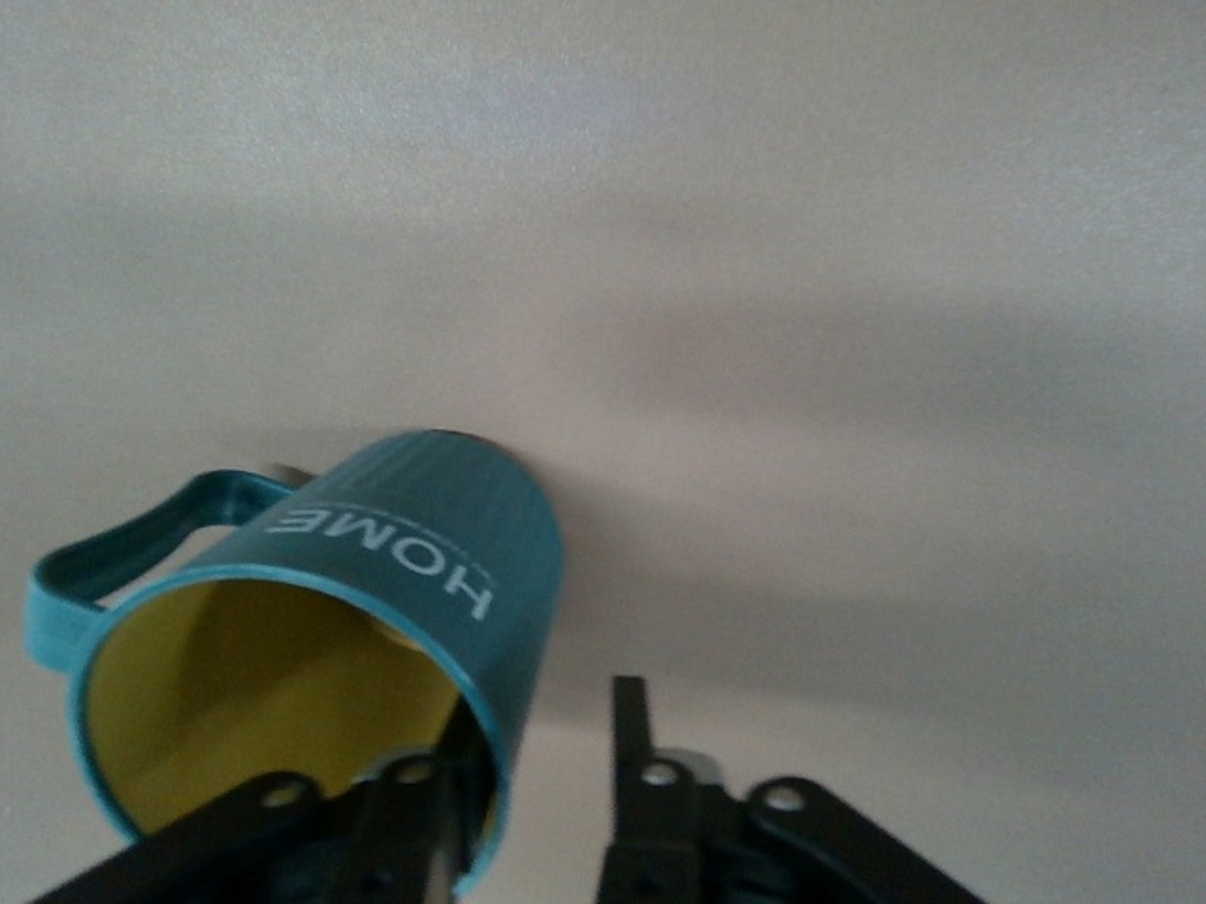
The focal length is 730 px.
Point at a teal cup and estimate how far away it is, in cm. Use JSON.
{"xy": [379, 594], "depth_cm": 12.2}
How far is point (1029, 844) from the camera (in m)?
0.230
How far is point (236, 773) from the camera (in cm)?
16.1
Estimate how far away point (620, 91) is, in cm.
17.8
